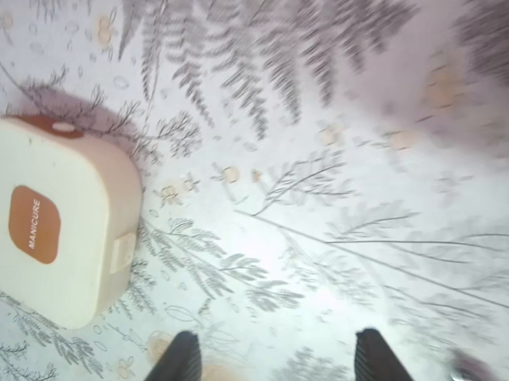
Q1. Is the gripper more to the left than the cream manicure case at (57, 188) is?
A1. No.

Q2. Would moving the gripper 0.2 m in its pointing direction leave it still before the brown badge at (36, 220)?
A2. No.

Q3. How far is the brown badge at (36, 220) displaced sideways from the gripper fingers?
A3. The lateral move that lines the hand up with the brown badge at (36, 220) is 0.144 m left.

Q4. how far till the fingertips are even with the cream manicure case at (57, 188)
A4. In the gripper's forward direction, the gap from the tips to the cream manicure case at (57, 188) measures 0.108 m.

